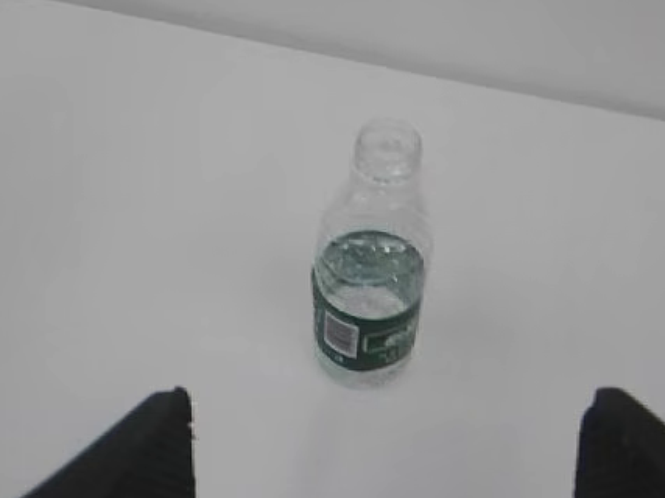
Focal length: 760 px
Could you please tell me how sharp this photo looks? Slightly soft and blurry
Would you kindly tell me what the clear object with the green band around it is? A plastic bottle
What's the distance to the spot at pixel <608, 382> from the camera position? 45.8cm
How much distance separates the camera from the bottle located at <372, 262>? 37.6cm
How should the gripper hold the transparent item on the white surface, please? Gently, keeping it upright
